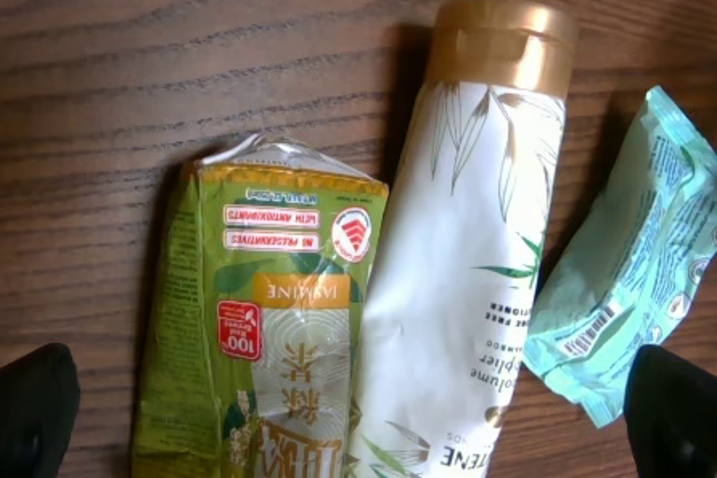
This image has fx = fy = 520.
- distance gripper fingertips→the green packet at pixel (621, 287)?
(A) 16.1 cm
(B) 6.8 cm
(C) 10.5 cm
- (A) 16.1 cm
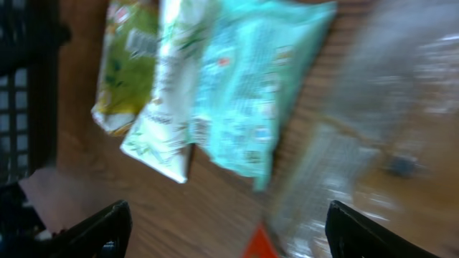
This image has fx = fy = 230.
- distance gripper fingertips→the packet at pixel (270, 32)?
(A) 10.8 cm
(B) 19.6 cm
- (A) 10.8 cm
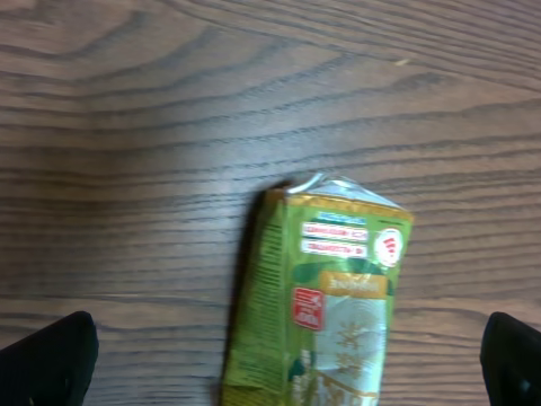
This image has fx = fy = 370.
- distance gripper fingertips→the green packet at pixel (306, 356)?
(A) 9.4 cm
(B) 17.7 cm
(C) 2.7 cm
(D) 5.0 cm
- (D) 5.0 cm
